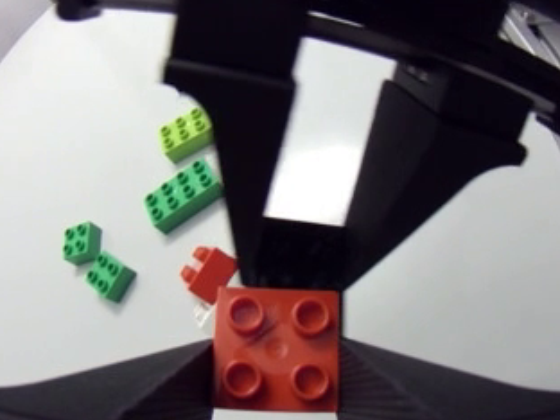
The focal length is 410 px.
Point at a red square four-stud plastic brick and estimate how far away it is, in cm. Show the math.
Location: (275, 341)
Opposite edges: (272, 409), (280, 289)
Apparent size = sqrt((280 - 272)**2 + (409 - 289)**2) = 120 px
Physical size ~ 3.1 cm
Depth = focal length * physical size / apparent size = 410 * 3.1 / 120 = 10.6 cm
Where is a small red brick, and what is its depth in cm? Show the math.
Location: (205, 270)
Opposite edges: (192, 294), (222, 251)
Apparent size = sqrt((222 - 192)**2 + (294 - 251)**2) = 52 px
Physical size ~ 3.2 cm
Depth = focal length * physical size / apparent size = 410 * 3.2 / 52 = 25.2 cm
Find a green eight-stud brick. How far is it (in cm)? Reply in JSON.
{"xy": [182, 196], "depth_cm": 32.1}
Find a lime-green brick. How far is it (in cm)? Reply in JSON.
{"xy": [187, 131], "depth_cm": 34.5}
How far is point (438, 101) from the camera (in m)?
0.093
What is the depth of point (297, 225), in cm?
13.8
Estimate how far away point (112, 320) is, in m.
0.321
